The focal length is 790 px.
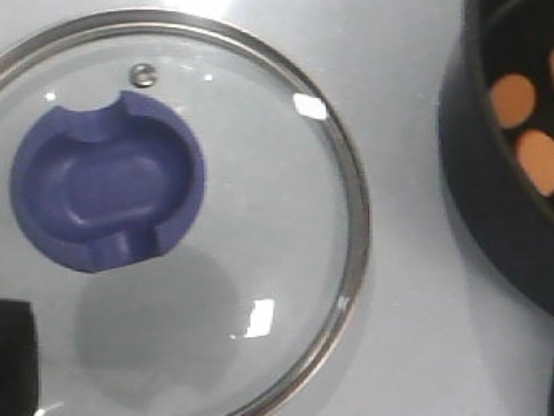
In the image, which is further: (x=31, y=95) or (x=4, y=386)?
(x=31, y=95)

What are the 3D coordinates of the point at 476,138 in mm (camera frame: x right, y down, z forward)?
(62, -21, 242)

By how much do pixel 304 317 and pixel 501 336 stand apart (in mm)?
73

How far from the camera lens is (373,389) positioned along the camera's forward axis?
288 millimetres

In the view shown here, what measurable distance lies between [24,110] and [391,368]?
0.175 m

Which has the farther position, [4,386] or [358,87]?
[358,87]

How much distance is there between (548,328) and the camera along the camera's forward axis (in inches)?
11.46

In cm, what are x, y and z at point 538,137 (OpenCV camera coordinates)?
(9.9, -2.7, 29.5)

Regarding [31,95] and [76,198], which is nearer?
[76,198]

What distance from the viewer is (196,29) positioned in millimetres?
320

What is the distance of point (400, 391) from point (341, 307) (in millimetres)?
37

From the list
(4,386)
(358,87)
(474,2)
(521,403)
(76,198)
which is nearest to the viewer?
(4,386)

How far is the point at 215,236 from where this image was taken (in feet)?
0.998

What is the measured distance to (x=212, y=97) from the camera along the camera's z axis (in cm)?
31.7

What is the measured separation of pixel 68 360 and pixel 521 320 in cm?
16.7

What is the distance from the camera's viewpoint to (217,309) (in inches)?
11.70

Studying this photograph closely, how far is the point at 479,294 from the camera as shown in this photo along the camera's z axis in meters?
0.295

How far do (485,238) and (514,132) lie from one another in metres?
0.050

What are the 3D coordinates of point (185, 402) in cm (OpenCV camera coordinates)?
(-3.3, 7.0, 28.8)

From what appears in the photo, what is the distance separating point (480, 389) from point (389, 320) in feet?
0.133

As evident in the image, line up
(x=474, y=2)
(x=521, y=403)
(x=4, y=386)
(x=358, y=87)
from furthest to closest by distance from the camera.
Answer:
(x=358, y=87)
(x=521, y=403)
(x=474, y=2)
(x=4, y=386)

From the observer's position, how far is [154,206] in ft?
0.834

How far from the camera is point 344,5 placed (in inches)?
12.84
